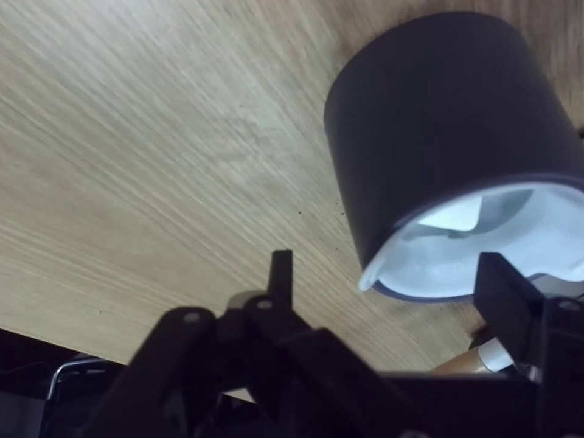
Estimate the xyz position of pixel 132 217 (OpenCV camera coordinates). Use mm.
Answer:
(-93, -1, 265)

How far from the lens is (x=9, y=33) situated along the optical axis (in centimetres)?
16.8

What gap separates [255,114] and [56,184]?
11.4cm

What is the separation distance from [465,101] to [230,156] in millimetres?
126

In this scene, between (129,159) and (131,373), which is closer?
(131,373)

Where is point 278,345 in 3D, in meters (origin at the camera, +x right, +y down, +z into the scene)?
(-0.003, 0.028, 0.099)

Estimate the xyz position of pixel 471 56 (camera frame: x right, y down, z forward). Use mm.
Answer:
(59, -53, 144)

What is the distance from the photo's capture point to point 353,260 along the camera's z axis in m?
0.328

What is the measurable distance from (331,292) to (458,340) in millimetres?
213

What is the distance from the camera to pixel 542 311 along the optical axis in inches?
4.71

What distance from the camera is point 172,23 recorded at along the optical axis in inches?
6.64

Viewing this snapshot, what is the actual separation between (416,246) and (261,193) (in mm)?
111

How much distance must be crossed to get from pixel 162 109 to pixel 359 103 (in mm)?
92

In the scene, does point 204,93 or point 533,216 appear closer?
point 533,216

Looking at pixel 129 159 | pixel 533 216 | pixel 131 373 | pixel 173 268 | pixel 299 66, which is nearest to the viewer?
pixel 131 373

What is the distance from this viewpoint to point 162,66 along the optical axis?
0.183 m

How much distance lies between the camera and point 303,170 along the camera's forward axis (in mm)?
242

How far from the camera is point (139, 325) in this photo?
15.34 inches

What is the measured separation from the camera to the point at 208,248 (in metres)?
0.299

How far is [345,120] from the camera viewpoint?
0.165m

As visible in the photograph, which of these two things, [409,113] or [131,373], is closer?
[131,373]

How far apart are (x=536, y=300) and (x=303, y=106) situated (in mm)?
127

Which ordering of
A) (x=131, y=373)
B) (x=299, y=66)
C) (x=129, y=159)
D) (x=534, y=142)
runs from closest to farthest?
1. (x=131, y=373)
2. (x=534, y=142)
3. (x=299, y=66)
4. (x=129, y=159)
